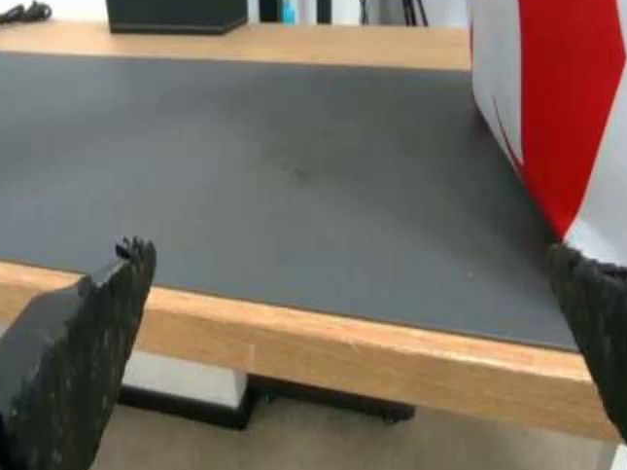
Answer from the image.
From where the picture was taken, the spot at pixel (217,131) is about 41 centimetres away.
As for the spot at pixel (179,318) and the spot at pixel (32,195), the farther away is the spot at pixel (32,195).
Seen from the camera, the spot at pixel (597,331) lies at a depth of 11 centimetres.
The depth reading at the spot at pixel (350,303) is 24 centimetres.
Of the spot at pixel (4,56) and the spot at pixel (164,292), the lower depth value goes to the spot at pixel (164,292).
